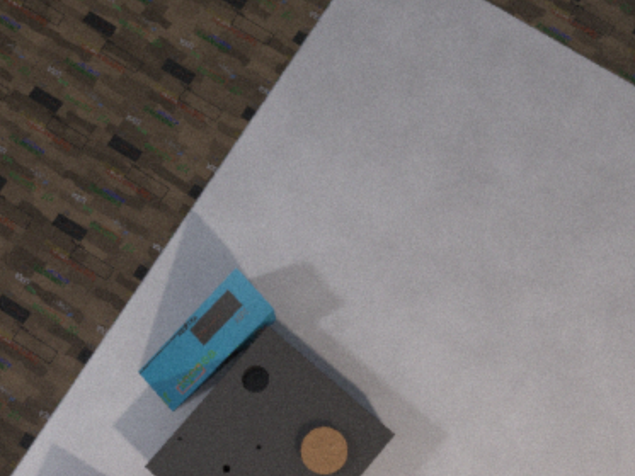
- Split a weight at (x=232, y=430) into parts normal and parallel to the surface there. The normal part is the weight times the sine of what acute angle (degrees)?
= 90
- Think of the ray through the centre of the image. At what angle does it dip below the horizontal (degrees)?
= 76
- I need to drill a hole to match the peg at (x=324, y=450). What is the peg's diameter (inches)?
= 1.7
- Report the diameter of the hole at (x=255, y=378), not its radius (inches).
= 1.0
